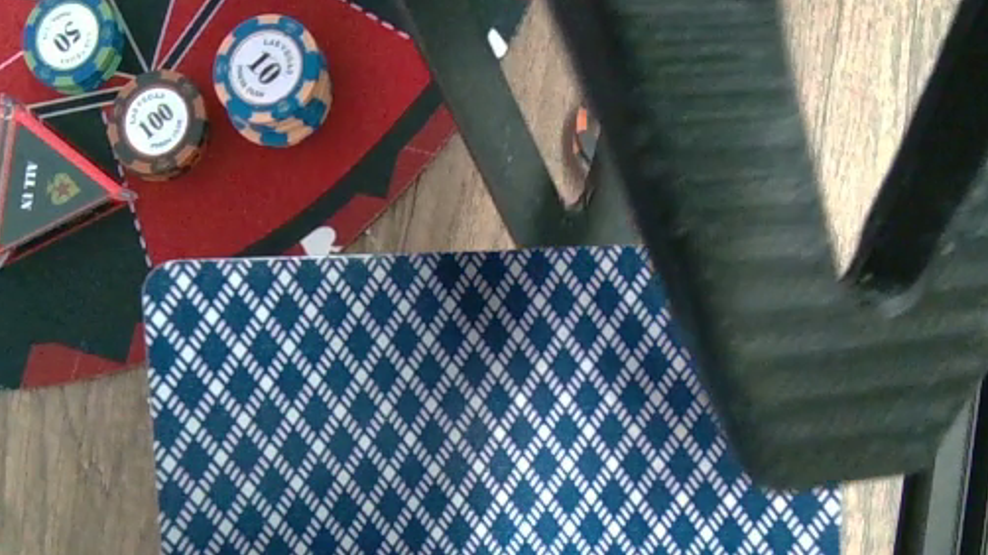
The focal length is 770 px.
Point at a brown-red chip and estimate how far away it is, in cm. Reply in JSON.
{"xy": [158, 123], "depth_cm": 28.7}
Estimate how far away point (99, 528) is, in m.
0.29
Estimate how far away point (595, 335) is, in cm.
6.9
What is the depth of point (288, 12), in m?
0.29
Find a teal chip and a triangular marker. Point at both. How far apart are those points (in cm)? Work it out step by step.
Teal chip: at (73, 36), depth ≈ 29.5 cm
Triangular marker: at (44, 189), depth ≈ 29.6 cm
Offset across the image ≈ 6.0 cm
Depth offset = 29.6 - 29.5 = 0.1 cm
Distance = √(offset across the image² + depth offset²) = √(6.0² + 0.1²) = 6.0 cm
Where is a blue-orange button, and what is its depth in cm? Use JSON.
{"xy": [272, 77], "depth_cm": 27.3}
